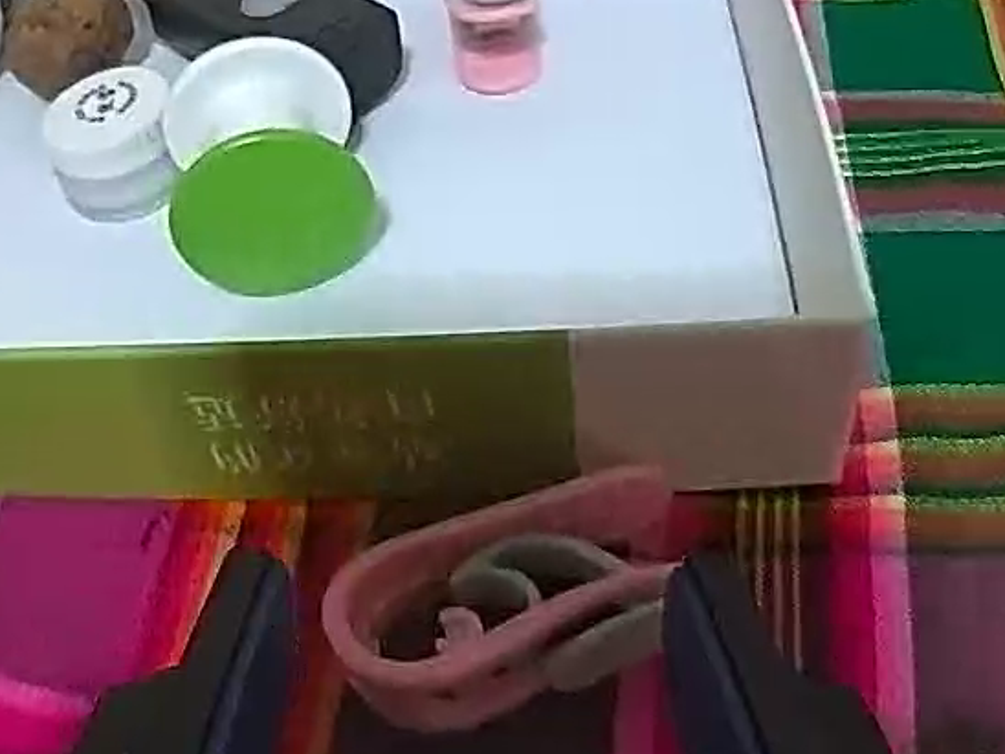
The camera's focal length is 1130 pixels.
**Right or left: which way would the small round lid seen at 277,206 need to move to be horizontally centred in the frame?**
right

**Would the small round lid seen at 277,206 turn out too wide for fingers spreading to 1.5 cm? Yes or no?**
yes

